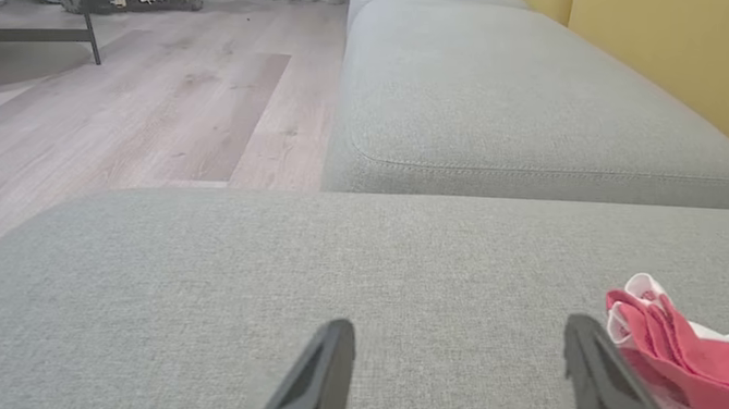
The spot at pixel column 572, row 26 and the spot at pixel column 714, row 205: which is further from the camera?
My answer is the spot at pixel column 572, row 26.

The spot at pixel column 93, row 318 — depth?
The depth is 1 foot.

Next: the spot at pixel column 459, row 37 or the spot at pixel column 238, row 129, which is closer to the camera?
That's the spot at pixel column 459, row 37.

